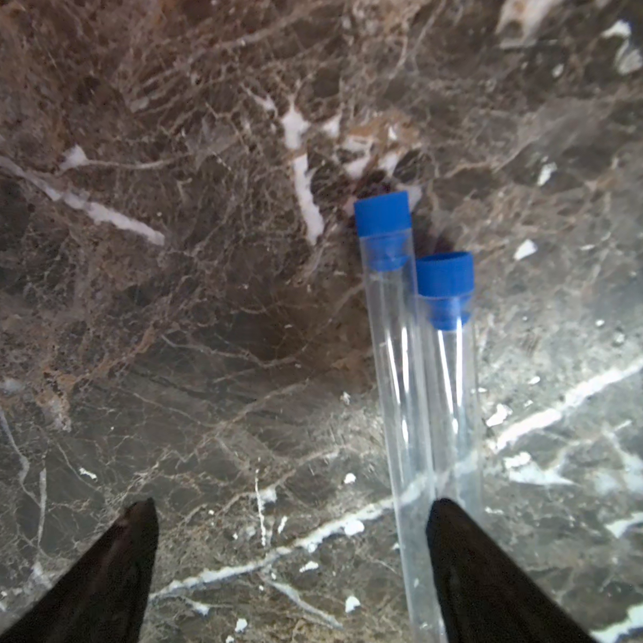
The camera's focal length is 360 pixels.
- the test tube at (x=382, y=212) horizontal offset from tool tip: right: 1 in
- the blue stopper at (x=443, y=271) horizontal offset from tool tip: right: 2 in
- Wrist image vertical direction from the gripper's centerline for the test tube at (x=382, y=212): up
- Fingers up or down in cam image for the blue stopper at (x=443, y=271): up
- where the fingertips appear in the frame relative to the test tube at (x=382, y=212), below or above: below
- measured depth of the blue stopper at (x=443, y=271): 4 in
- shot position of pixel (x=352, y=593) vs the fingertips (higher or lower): lower
